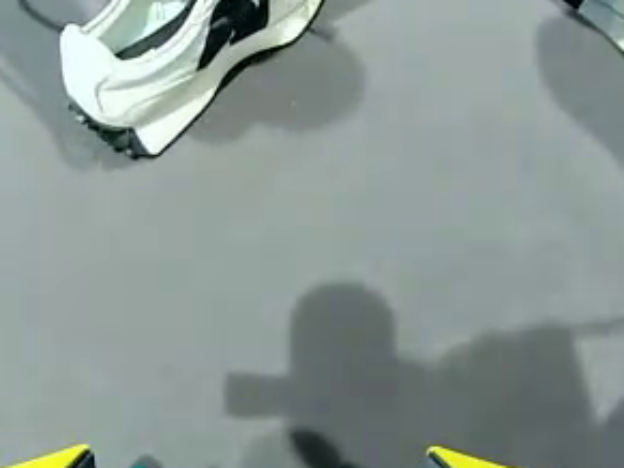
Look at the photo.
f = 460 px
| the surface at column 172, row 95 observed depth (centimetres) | 32 |
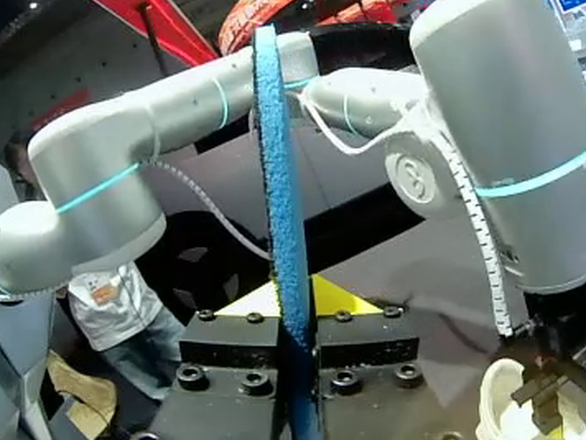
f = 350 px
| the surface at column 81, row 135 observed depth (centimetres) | 33 |
